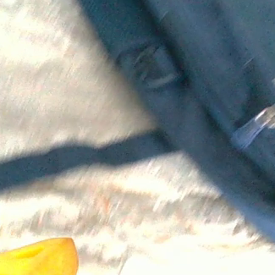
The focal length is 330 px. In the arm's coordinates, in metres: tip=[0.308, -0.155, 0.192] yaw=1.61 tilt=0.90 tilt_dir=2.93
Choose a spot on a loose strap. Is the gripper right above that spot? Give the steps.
Loose strap: at (69, 160)
Going straight down, the gripper lands at: (123, 263)
Error right in the picture ≈ -0.048 m
Error up in the picture ≈ 0.077 m
Picture right, in the arm's axes = (cos(yaw), sin(yaw)) = (cos(1.61), sin(1.61)) = (-0.039, 0.999)
Picture up, in the arm's axes = (-sin(yaw), cos(yaw)) = (-0.999, -0.039)
Move = error right × picture right + error up × picture up = -0.048 × (-0.039, 0.999) + 0.077 × (-0.999, -0.039) = (-0.075, -0.051) m
New position = tip + move = (0.308, -0.155) + (-0.075, -0.051) = (0.233, -0.206) m
Distance to move = √((-0.075)² + (-0.051)²) = 0.091 m
Lined up (within 0.02 m)? 0.091 ≥ 0.02, so no
